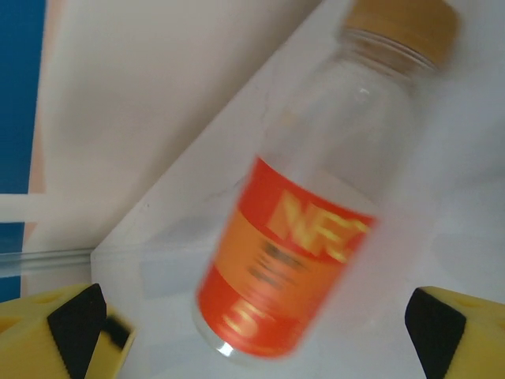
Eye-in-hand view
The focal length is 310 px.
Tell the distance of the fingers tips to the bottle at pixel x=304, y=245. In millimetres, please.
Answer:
32
